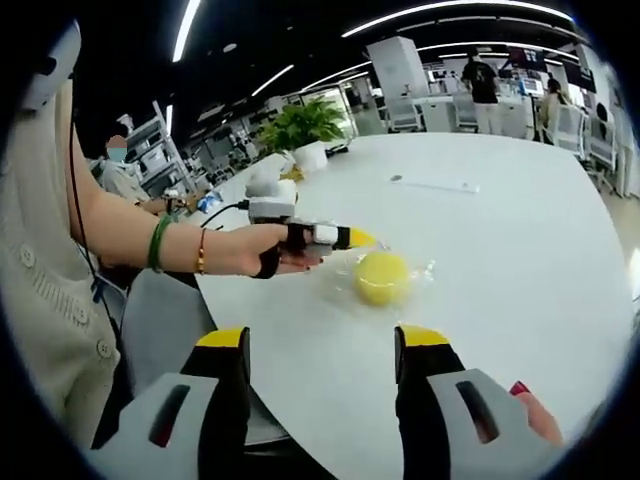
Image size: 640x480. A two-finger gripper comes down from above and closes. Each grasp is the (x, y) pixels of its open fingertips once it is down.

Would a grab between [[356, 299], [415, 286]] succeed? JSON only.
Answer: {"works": true}

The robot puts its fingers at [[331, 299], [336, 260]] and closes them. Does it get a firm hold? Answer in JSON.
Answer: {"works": false, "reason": "misses"}

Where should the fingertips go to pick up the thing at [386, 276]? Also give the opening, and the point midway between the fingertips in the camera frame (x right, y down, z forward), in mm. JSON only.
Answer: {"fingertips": [[354, 287], [411, 273]], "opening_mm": 90, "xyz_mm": [92, 66, 303]}

